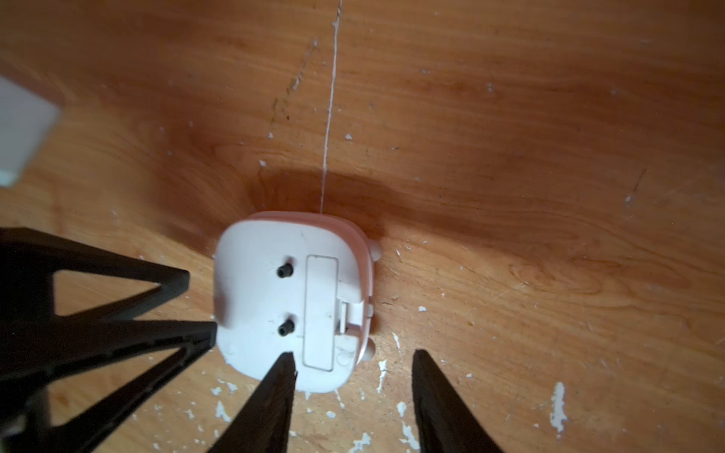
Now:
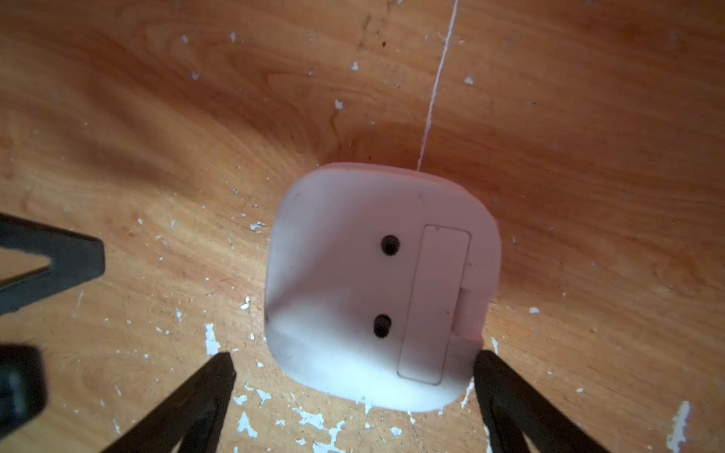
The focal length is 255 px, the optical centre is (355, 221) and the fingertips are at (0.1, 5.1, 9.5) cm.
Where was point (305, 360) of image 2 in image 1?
[242, 356]
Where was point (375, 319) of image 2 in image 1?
[284, 324]
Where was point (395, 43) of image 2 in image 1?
[295, 116]
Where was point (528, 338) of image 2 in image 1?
[420, 332]
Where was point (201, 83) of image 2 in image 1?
[173, 157]
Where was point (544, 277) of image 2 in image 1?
[425, 281]
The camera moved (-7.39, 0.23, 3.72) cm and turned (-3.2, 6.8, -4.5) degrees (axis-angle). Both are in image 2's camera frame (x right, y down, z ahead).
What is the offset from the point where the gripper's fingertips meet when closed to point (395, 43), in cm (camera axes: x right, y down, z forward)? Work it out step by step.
Same point in image 1: (295, 116)
Lens distortion: small
Without the rotation = (295, 116) rotated by (3.2, -6.8, 4.5) degrees = (270, 89)
Disparity in x = 270 - 395 = -125 px
Pixels from centre = 270 - 355 = -85 px
Depth = (focal length * move right - pixels from centre * move ahead) / disparity = (255 * (-7.39) - (-85) * 3.72) / (-125) = (-1884.45 - (-316.2)) / (-125) = -1568.25 / (-125) = 12.5 cm
Right of the camera ≈ 2.0 cm
Down from the camera ≈ -8.2 cm
From the fingertips = (right, down, depth) - fingertips = (2.0, -8.2, 12.5) - (0.1, 5.1, 9.5) = (1.9, -13.3, 3.0) cm
Between the fingers? no
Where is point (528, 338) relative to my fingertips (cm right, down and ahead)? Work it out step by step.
Same point in image 1: (420, 332)
Lens distortion: small
Without the rotation = (420, 332) rotated by (3.2, -6.8, 4.5) degrees = (380, 317)
Disparity in x = 380 - 528 = -148 px
Pixels from centre = 380 - 355 = 25 px
Depth = (focal length * move right - pixels from centre * move ahead) / disparity = (255 * (-7.39) - 25 * 3.72) / (-148) = (-1884.45 - 93) / (-148) = -1977.45 / (-148) = 13.4 cm
Right of the camera ≈ 9.2 cm
Down from the camera ≈ 5.7 cm
From the fingertips = (right, down, depth) - fingertips = (9.2, 5.7, 13.4) - (0.1, 5.1, 9.5) = (9.1, 0.6, 3.9) cm
Between the fingers? no
